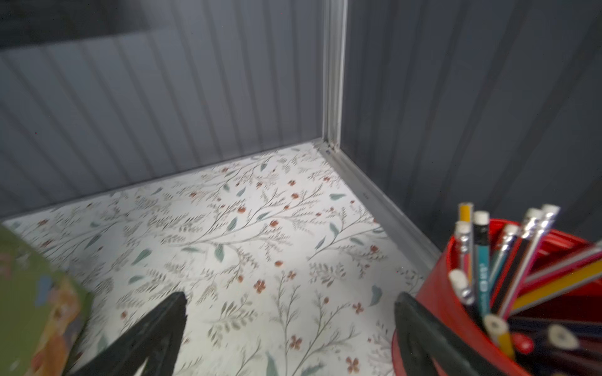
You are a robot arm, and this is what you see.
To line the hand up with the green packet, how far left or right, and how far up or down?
25.9 centimeters left, 12.3 centimeters down
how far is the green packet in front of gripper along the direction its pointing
approx. 8.9 centimeters
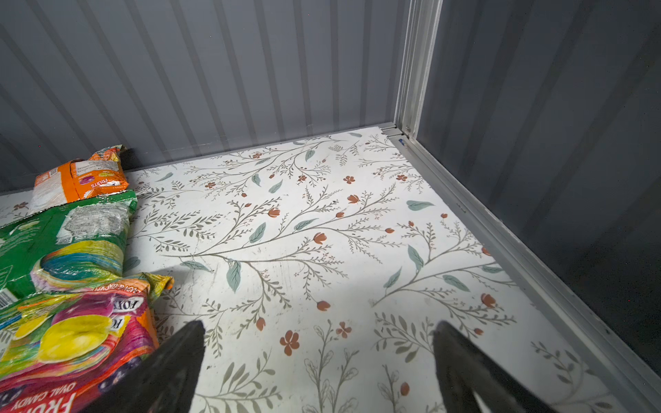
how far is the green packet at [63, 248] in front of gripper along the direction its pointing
approx. 12.8 centimeters
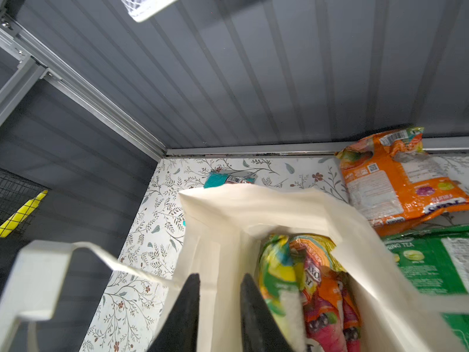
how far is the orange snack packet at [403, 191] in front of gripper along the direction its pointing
approx. 17.5 centimeters
